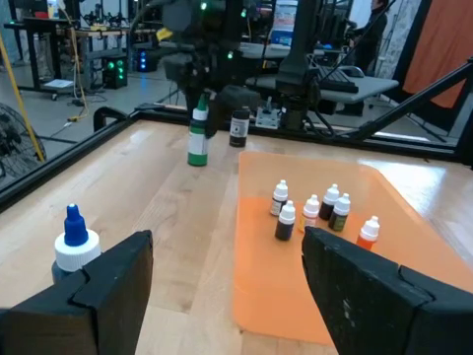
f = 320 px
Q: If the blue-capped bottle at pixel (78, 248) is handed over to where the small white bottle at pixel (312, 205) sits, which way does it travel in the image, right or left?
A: Right.
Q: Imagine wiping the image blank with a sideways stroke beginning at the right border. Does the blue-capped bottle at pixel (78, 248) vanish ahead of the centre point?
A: No.
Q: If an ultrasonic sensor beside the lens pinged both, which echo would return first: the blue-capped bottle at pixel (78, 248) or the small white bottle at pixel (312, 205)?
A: The blue-capped bottle.
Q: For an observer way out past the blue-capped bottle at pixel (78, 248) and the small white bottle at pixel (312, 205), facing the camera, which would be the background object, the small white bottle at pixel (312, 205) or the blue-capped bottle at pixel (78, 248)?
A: The blue-capped bottle.
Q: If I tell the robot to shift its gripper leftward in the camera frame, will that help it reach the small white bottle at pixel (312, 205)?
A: No.
